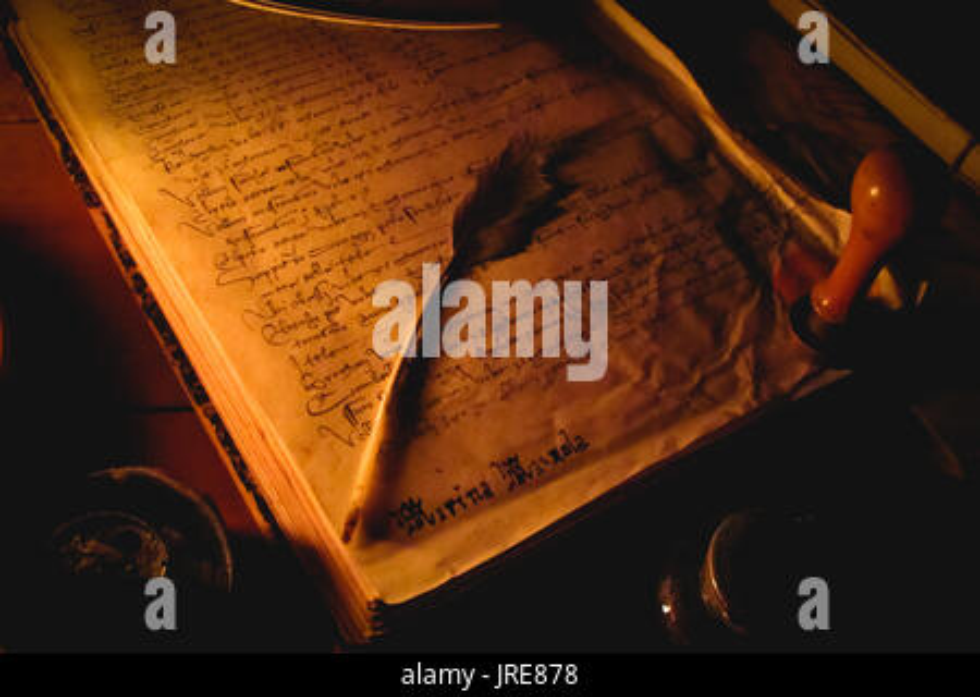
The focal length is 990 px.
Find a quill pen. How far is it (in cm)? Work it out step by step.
Position in the image: (473, 245)
Edges: (343, 536), (595, 127)
Span in the image = sqrt((595 - 343)^2 + (536 - 127)^2) = 480 px
Physical span ≈ 23.4 cm
Depth = focal length * physical span / span in the image = 990 * 23.4 / 480 = 48.3 cm
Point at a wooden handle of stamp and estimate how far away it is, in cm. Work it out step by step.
Position in the image: (867, 231)
Edges: (830, 321), (900, 155)
Span in the image = sqrt((900 - 830)^2 + (321 - 155)^2) = 180 px
Physical span ≈ 7.4 cm
Depth = focal length * physical span / span in the image = 990 * 7.4 / 180 = 40.7 cm
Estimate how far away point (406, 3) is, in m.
0.542
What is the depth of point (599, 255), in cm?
47.3
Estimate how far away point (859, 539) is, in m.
0.415
